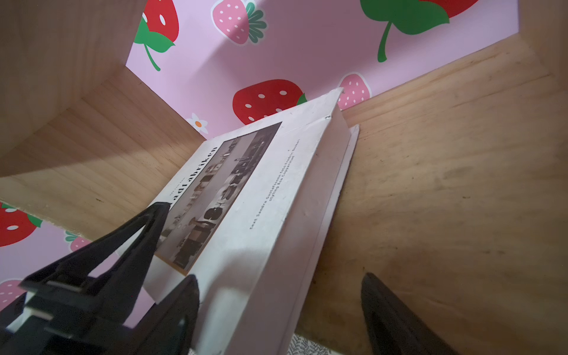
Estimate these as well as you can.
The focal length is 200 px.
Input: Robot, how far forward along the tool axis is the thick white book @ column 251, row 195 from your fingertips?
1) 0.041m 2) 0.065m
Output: 2
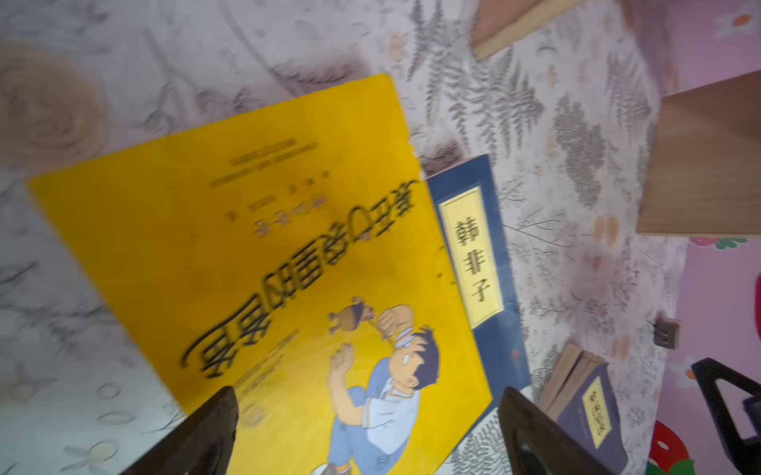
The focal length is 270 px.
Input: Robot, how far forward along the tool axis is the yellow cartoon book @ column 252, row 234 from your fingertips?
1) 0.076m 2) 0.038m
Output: 2
